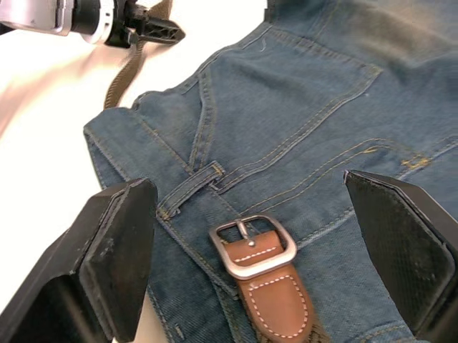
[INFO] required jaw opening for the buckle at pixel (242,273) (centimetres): 4.1
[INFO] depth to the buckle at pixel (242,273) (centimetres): 14.4
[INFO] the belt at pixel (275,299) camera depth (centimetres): 14.0
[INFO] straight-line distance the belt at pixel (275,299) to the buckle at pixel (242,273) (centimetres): 2.1
